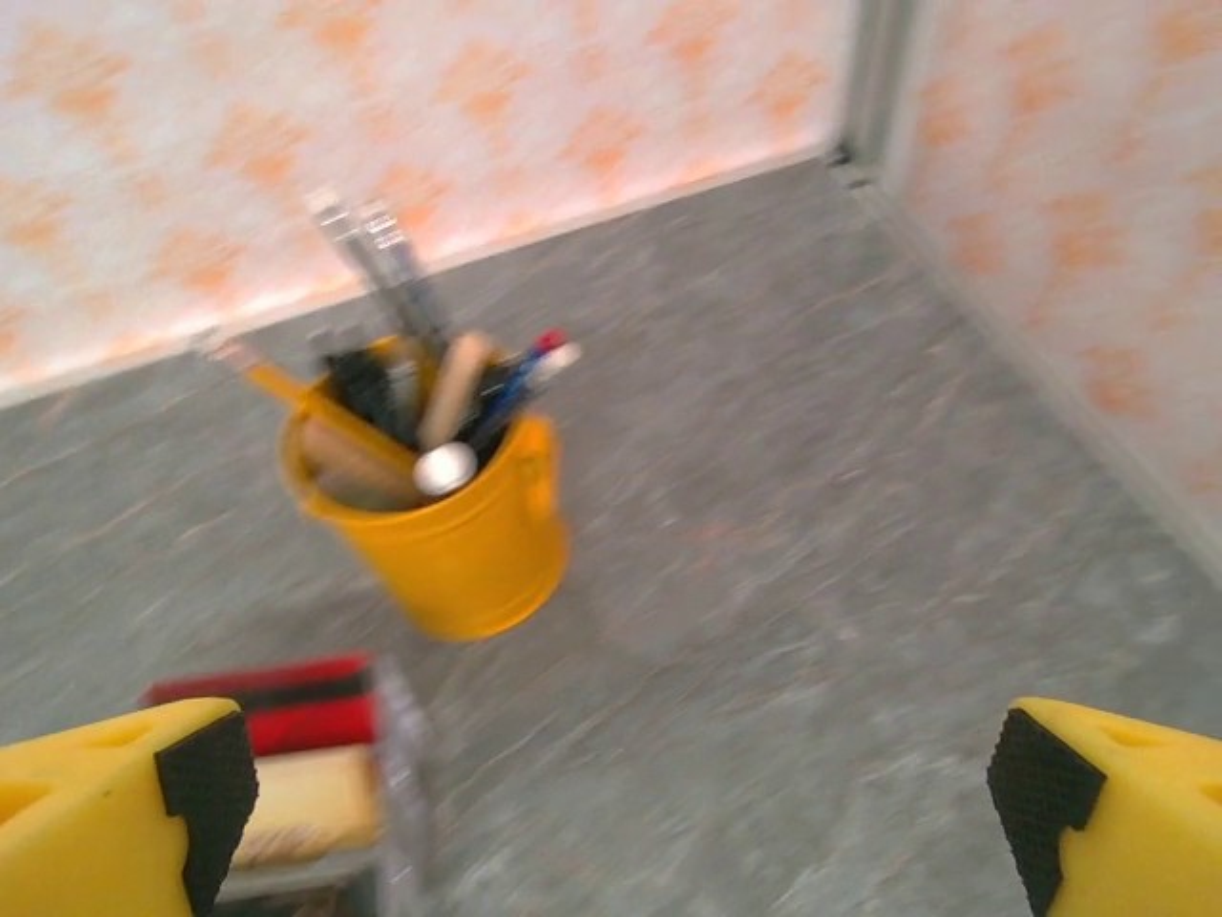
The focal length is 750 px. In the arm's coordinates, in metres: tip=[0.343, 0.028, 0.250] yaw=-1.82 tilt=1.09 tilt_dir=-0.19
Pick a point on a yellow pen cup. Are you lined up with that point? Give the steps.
Yellow pen cup: pixel (451, 533)
Spot straight below the gripper: (697, 906)
Offset right in the image ≈ -0.081 m
Offset up in the image ≈ 0.116 m
Image right, in the arm's axes = (cos(yaw), sin(yaw)) = (cos(-1.82), sin(-1.82)) = (-0.247, -0.969)
Image up, in the arm's axes = (-sin(yaw), cos(yaw)) = (0.969, -0.247)
Move = offset right × image right + offset up × image up = -0.081 × (-0.247, -0.969) + 0.116 × (0.969, -0.247) = (0.132, 0.050) m
Target = tip + move = (0.343, 0.028) + (0.132, 0.050) = (0.475, 0.078) m
Length of the move = √(0.132² + 0.050²) = 0.141 m
Lined up (within 0.02 m)? 0.141 ≥ 0.02, so no
